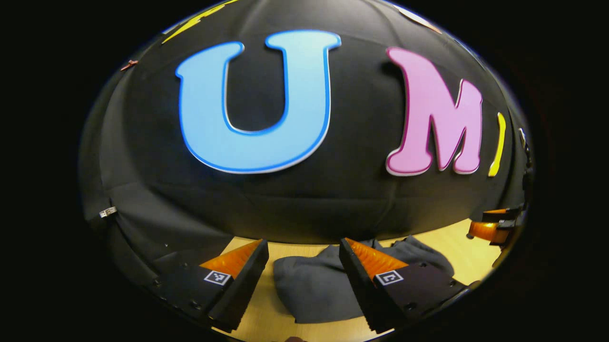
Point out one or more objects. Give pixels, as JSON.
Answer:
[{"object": "wooden table", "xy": [456, 251]}, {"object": "grey garment", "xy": [314, 289]}]

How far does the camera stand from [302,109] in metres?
0.218

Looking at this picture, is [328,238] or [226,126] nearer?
[226,126]

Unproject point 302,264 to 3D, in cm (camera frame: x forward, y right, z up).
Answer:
(38.0, -0.4, -30.6)

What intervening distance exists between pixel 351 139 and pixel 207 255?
656 mm

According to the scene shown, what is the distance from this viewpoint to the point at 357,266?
0.276 ft

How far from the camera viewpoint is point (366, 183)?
0.276 m

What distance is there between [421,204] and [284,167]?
0.351 meters

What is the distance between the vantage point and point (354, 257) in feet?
0.325

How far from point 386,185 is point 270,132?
0.246 metres

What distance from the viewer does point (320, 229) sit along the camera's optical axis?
0.362 m

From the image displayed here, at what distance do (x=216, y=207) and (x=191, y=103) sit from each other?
29.2 cm

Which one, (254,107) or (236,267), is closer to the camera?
(236,267)

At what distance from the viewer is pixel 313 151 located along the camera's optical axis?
249 mm

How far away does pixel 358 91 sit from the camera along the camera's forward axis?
201 millimetres

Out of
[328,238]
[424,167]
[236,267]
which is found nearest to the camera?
[236,267]

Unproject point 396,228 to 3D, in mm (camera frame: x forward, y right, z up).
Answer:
(354, 268, -176)

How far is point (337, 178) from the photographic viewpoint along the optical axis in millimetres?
274
